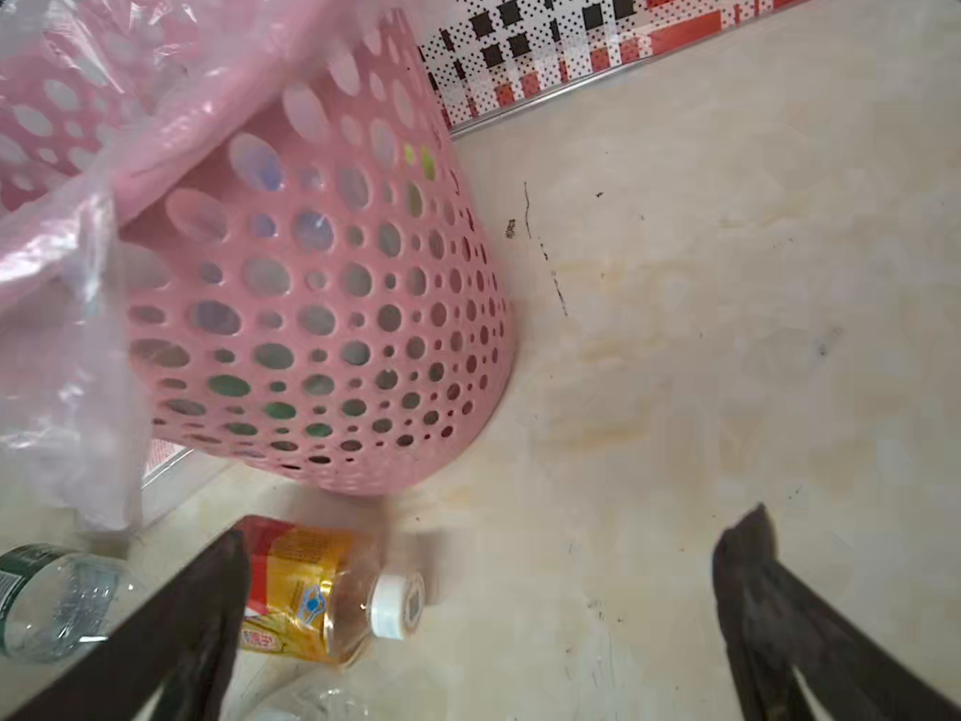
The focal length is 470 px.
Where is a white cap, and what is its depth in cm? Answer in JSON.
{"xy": [396, 597], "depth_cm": 24.9}
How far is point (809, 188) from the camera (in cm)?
34.0
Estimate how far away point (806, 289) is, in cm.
30.3
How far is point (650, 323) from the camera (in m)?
0.327
